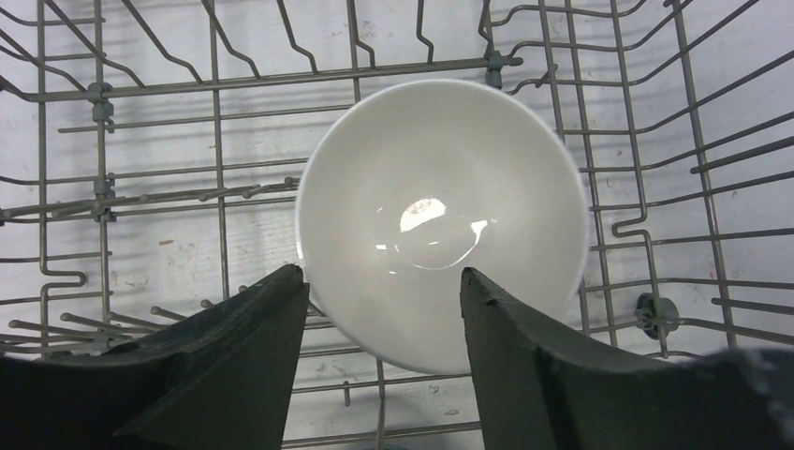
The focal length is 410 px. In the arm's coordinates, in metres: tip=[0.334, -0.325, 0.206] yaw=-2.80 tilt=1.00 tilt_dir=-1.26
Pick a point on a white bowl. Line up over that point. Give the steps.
White bowl: at (442, 191)
Going straight down, the gripper lands at: (381, 275)
Gap right in the picture ≈ 0.028 m
Gap up in the picture ≈ 0.039 m
Picture right, in the arm's axes = (cos(yaw), sin(yaw)) = (cos(-2.80), sin(-2.80)) = (-0.942, -0.335)
Picture up, in the arm's axes = (-sin(yaw), cos(yaw)) = (0.335, -0.942)
Move = gap right × picture right + gap up × picture up = 0.028 × (-0.942, -0.335) + 0.039 × (0.335, -0.942) = (-0.013, -0.046) m
Target = tip + move = (0.334, -0.325) + (-0.013, -0.046) = (0.321, -0.371) m
Distance to move = √((-0.013)² + (-0.046)²) = 0.048 m
Lined up before the move (within 0.02 m)? 0.048 ≥ 0.02, so no
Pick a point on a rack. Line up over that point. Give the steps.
Rack: at (517, 72)
Going straight down, the gripper lands at: (381, 275)
Gap right in the picture ≈ 0.116 m
Gap up in the picture ≈ 0.173 m
Picture right, in the arm's axes = (cos(yaw), sin(yaw)) = (cos(-2.80), sin(-2.80)) = (-0.942, -0.335)
Picture up, in the arm's axes = (-sin(yaw), cos(yaw)) = (0.335, -0.942)
Move = gap right × picture right + gap up × picture up = 0.116 × (-0.942, -0.335) + 0.173 × (0.335, -0.942) = (-0.051, -0.202) m
Target = tip + move = (0.334, -0.325) + (-0.051, -0.202) = (0.283, -0.527) m
Distance to move = √((-0.051)² + (-0.202)²) = 0.208 m
Lined up before the move (within 0.02 m)? 0.208 ≥ 0.02, so no
